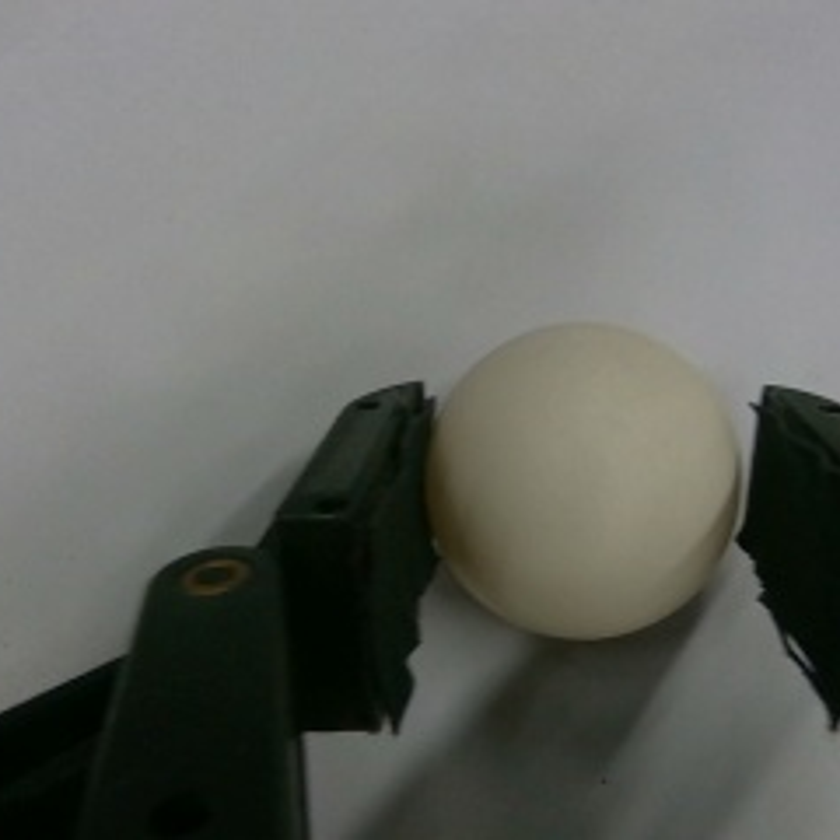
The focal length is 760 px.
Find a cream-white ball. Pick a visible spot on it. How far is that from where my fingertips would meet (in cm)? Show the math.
Where the fingertips would meet: pixel (586, 471), depth ≈ 11.4 cm
Cream-white ball: pixel (586, 477), depth ≈ 7.2 cm
Ahead = object depth - fingertip depth = 7.2 - 11.4 = -4.2 cm
Right of the fingertips ≈ -0.3 cm
Down from the fingertips ≈ -0.2 cm
Straight-line distance = sqrt(ahead^2 + right^2 + down^2) = sqrt((-4.2)^2 + (-0.3)^2 + (-0.2)^2) = 4.2 cm
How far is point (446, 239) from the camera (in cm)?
13.5
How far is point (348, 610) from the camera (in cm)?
7.1
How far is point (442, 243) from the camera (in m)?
0.135
